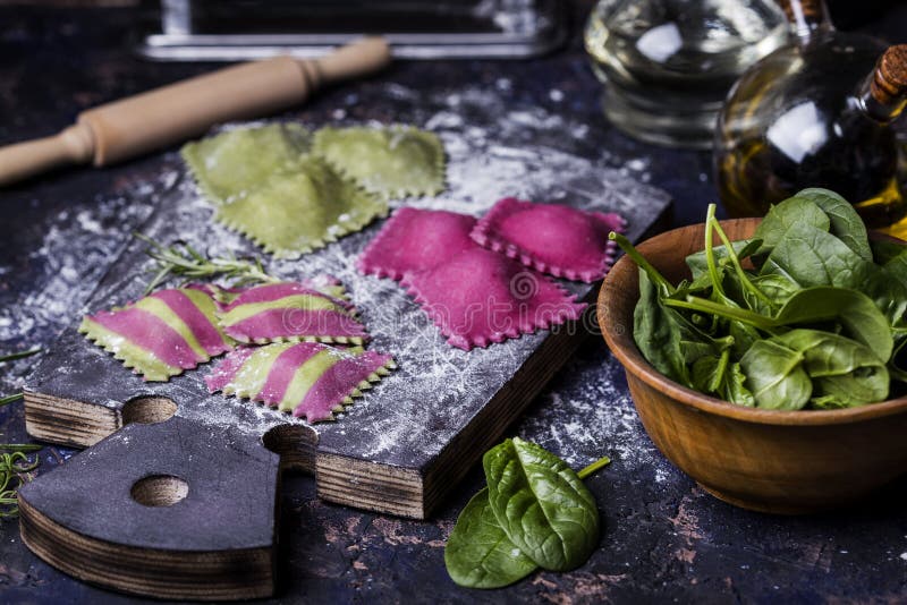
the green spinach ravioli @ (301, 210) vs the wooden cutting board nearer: the wooden cutting board
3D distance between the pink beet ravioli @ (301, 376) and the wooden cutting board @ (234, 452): 4 centimeters
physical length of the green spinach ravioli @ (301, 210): 7 centimeters
